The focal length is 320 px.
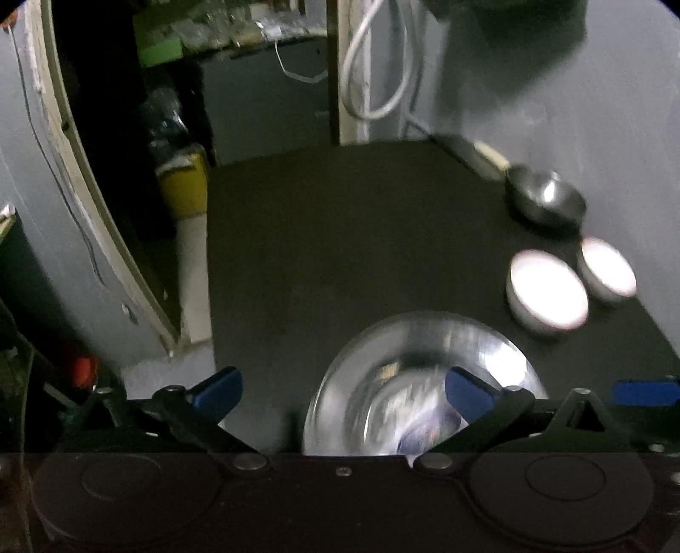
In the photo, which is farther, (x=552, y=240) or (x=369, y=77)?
(x=369, y=77)

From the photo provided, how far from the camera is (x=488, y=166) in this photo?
45.8 centimetres

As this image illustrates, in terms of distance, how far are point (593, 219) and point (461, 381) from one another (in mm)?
384

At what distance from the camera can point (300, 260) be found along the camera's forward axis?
307mm

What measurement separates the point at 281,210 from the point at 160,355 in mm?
959

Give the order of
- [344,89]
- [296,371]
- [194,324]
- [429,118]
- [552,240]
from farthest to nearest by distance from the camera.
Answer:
[194,324] → [429,118] → [344,89] → [552,240] → [296,371]

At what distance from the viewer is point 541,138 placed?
0.370m

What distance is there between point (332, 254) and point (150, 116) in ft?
4.916

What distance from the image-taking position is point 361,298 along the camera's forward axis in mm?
275

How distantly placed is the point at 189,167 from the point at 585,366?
1.588 metres

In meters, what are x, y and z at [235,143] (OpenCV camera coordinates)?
(-0.374, -0.506, 0.968)

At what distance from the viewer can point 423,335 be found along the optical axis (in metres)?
0.219

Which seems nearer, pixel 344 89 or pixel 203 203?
pixel 344 89

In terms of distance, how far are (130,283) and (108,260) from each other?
0.355 ft

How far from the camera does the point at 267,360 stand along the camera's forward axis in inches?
9.17

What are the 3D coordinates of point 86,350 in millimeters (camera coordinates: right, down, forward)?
(-910, 215, 836)

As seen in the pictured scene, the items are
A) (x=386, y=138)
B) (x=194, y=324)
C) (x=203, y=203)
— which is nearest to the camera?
(x=386, y=138)

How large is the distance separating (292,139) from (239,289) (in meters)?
0.922

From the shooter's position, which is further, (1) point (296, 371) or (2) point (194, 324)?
(2) point (194, 324)

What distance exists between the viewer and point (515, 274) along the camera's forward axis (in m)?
0.258

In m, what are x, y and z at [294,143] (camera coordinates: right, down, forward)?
(-0.175, -0.524, 1.041)

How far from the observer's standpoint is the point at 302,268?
0.982 ft

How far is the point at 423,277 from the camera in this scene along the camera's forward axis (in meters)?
0.293
